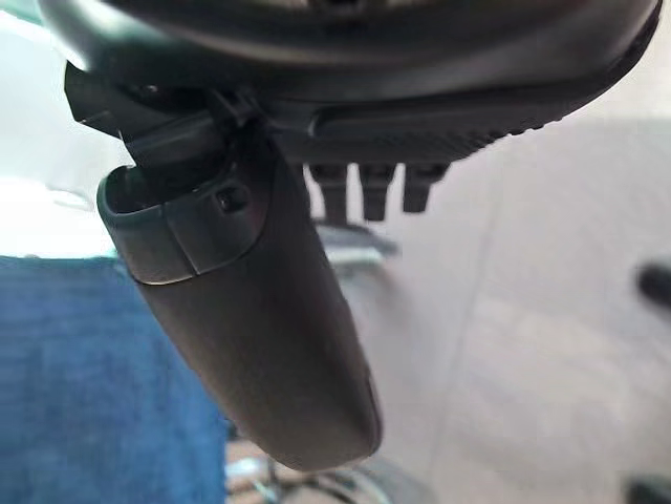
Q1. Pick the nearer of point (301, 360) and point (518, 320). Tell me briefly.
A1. Point (301, 360) sits closer.

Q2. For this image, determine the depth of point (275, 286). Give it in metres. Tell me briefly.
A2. Its depth is about 0.063 meters.

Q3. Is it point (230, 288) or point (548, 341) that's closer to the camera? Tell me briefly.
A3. Point (230, 288), I think.

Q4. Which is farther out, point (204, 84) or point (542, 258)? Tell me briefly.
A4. I'd go with point (542, 258).

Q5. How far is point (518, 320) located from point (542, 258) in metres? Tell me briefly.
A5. Best guess: 0.099 meters.

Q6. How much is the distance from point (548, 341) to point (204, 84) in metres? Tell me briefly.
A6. I get 0.546 meters.

